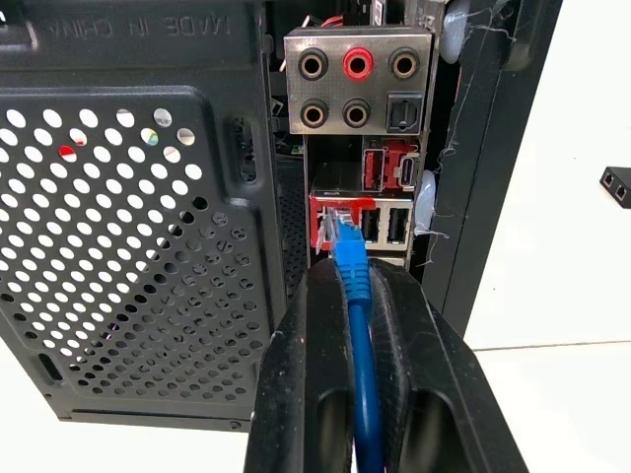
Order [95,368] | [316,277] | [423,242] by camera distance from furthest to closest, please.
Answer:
1. [95,368]
2. [423,242]
3. [316,277]

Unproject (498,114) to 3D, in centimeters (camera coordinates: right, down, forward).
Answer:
(5.1, -3.3, 10.5)

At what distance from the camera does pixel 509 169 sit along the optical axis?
0.115m

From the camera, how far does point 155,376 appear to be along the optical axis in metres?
0.174

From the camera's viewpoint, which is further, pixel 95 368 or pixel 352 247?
pixel 95 368

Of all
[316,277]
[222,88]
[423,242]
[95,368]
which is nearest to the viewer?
[316,277]

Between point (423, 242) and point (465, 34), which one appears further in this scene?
point (423, 242)

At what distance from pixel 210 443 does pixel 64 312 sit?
0.094m

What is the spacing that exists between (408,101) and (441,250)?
2.06 inches

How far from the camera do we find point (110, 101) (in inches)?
4.11

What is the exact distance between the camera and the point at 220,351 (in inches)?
6.41

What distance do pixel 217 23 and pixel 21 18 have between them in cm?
4.9

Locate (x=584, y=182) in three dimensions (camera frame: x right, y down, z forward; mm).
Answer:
(242, -47, 340)

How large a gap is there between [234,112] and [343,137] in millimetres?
37

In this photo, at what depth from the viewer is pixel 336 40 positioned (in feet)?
0.319

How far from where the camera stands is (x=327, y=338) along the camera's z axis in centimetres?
6.5

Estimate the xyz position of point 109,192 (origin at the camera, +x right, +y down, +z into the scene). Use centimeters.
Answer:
(-6.3, -1.4, 12.1)

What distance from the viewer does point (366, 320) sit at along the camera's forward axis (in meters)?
0.081

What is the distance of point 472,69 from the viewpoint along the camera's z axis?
0.100 m

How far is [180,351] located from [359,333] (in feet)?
0.364

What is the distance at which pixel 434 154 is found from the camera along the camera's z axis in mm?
117

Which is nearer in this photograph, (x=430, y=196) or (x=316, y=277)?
(x=316, y=277)

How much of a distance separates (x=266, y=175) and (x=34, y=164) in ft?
0.233
